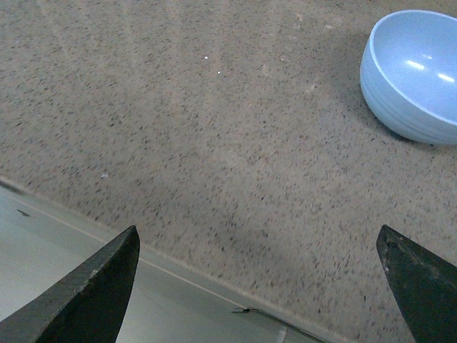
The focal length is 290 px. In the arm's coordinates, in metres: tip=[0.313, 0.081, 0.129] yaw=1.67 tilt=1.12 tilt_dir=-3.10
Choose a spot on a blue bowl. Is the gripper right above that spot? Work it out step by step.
Blue bowl: pixel (408, 68)
Going straight down, the gripper lands at: (220, 294)
Offset right in the picture ≈ 0.186 m
Offset up in the picture ≈ 0.220 m
Picture right, in the arm's axes = (cos(yaw), sin(yaw)) = (cos(1.67), sin(1.67)) = (-0.099, 0.995)
Picture up, in the arm's axes = (-sin(yaw), cos(yaw)) = (-0.995, -0.099)
Move = offset right * picture right + offset up * picture up = 0.186 * (-0.099, 0.995) + 0.220 * (-0.995, -0.099) = (-0.237, 0.163) m
Goal = tip + move = (0.313, 0.081) + (-0.237, 0.163) = (0.076, 0.244) m
Length of the move = sqrt((-0.237)^2 + 0.163^2) = 0.288 m
Lined up (within 0.02 m)? 0.288 >= 0.02, so no
